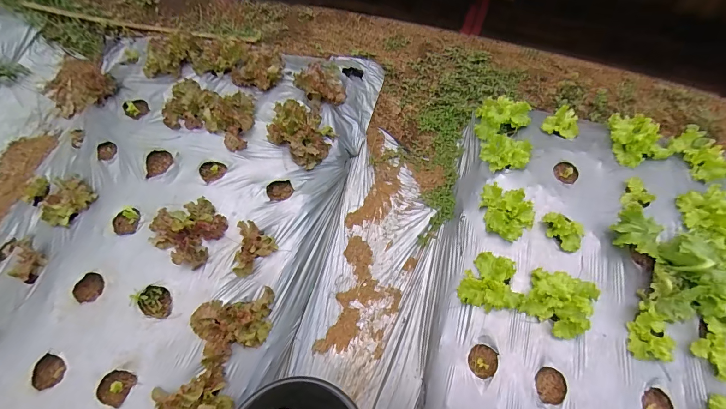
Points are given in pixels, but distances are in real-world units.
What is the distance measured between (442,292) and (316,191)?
0.482 m

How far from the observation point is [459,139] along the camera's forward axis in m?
1.261

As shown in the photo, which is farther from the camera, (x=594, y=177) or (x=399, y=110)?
(x=399, y=110)

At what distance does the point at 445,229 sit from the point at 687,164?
760 millimetres

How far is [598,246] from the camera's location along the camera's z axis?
95.2 cm

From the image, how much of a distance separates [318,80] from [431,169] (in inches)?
19.46

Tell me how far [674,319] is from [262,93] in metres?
1.319

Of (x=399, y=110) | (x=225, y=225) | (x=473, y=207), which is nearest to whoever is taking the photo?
(x=225, y=225)

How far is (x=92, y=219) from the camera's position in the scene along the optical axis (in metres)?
0.996

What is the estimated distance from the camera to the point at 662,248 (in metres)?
0.902

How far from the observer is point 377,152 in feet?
4.111

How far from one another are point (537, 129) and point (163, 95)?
1.258 metres

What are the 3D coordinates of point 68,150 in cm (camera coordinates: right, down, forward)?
(-98.2, -18.1, 116.8)

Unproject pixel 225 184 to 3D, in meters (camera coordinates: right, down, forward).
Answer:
(-0.408, -0.060, 1.042)

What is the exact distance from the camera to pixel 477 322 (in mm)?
928

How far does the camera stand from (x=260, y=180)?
105.0cm

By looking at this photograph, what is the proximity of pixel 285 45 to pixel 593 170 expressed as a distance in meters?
1.192

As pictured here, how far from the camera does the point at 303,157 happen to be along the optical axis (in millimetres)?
1087

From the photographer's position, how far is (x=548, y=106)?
134.4 centimetres

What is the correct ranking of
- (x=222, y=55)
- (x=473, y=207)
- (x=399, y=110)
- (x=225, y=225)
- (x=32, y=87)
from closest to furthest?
(x=225, y=225) → (x=473, y=207) → (x=222, y=55) → (x=399, y=110) → (x=32, y=87)

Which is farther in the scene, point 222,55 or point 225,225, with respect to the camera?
point 222,55

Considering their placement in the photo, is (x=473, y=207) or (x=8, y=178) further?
(x=8, y=178)

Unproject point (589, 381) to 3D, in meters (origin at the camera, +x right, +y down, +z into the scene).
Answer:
(0.538, 0.419, 0.830)
